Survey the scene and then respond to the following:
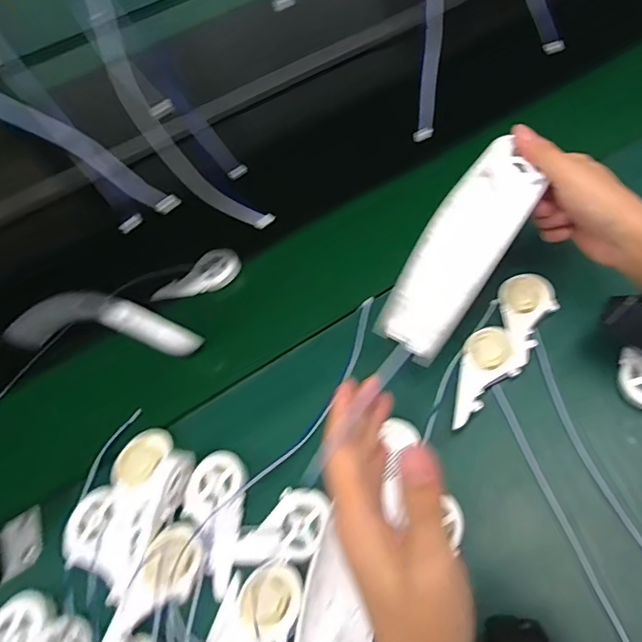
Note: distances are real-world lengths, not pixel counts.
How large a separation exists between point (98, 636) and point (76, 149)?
352 millimetres

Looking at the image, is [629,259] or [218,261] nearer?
[629,259]

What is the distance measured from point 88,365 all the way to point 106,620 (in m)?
0.361

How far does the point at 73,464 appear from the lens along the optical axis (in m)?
0.665

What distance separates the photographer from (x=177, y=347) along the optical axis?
49.4 centimetres

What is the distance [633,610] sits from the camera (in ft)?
1.016

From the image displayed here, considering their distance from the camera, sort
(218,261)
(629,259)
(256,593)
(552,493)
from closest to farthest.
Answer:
(629,259) < (552,493) < (256,593) < (218,261)

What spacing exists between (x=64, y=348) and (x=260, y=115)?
403 millimetres

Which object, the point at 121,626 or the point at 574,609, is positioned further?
the point at 121,626

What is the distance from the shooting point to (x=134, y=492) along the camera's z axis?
440 mm

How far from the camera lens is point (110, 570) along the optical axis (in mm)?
424

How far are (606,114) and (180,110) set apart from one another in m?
0.827

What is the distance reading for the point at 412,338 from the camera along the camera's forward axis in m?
0.356

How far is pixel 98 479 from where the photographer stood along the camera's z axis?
1.543 feet

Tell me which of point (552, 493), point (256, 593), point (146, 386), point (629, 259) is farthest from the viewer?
point (146, 386)

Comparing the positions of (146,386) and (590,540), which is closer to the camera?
(590,540)

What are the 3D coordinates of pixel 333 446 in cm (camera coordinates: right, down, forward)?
(1.1, 6.6, 27.8)

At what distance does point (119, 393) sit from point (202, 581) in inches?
15.18

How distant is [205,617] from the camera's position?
390 millimetres

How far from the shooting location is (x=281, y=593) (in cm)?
38.0

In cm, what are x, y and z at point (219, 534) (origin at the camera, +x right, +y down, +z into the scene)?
(-7.0, 15.5, 41.1)

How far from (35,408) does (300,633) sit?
1.463ft

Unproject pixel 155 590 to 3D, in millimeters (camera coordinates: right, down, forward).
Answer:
(-110, 185, 401)
